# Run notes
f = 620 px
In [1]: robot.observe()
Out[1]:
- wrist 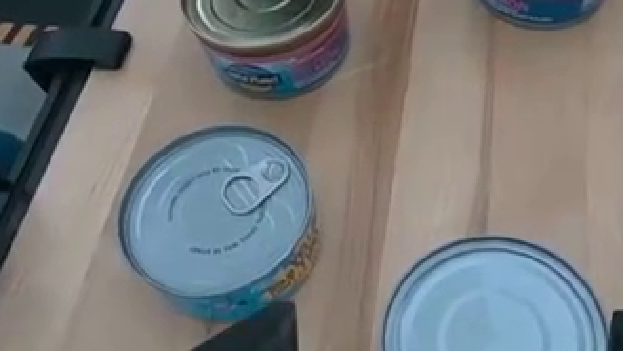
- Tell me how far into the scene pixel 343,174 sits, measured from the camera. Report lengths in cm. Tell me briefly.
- Pixel 343,174 appears at a camera distance of 31.3 centimeters.
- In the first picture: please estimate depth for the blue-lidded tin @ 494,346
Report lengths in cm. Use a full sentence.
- Measured from the camera, the blue-lidded tin @ 494,346 is 22.1 centimeters away.
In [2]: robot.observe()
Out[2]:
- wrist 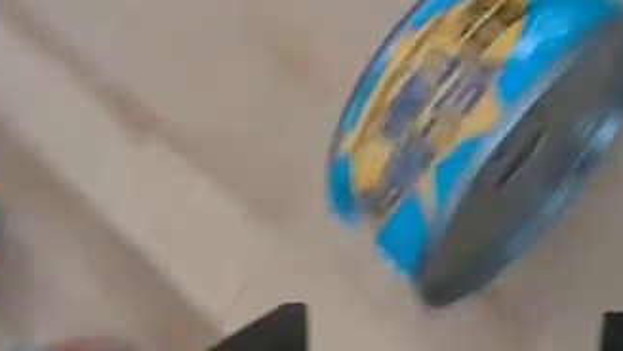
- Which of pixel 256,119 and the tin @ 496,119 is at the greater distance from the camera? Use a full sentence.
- In terms of distance to the camera, between pixel 256,119 and the tin @ 496,119 the larger belongs to pixel 256,119.
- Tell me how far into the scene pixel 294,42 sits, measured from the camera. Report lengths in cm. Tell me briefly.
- Pixel 294,42 sits 23.8 centimeters from the camera.
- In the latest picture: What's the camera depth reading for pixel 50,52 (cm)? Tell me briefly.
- Pixel 50,52 is at a depth of 30.6 centimeters.
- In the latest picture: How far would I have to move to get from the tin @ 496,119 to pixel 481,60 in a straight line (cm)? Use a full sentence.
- The vector from the tin @ 496,119 to pixel 481,60 has a length of 1.2 centimeters.
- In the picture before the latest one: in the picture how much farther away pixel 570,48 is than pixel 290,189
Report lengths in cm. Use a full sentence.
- Taking pixel 290,189 as the reference, pixel 570,48 is farther away by 5.4 centimeters.
